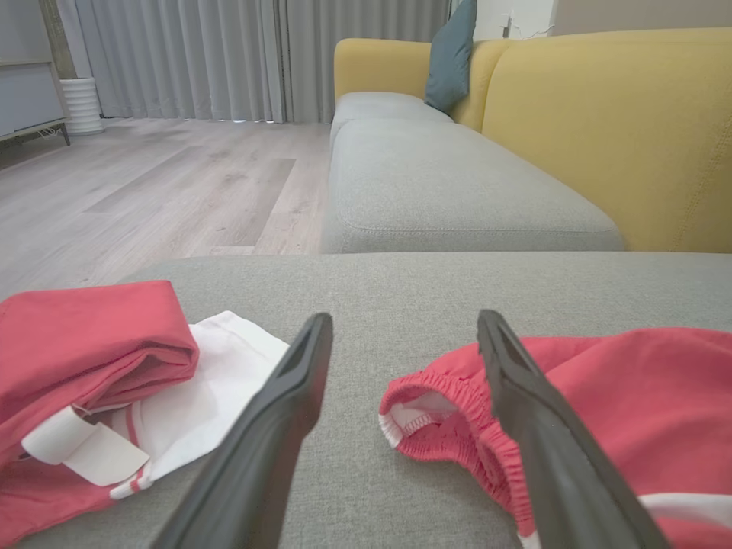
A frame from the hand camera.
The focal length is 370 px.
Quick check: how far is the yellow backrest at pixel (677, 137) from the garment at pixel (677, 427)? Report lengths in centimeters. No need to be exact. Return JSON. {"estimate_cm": 64}
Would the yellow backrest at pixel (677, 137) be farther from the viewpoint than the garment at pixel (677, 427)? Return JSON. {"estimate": true}
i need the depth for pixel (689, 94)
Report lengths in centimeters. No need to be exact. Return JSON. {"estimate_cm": 57}
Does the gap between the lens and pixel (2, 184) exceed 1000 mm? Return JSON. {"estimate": true}
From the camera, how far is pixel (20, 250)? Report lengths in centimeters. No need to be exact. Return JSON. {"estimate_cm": 127}
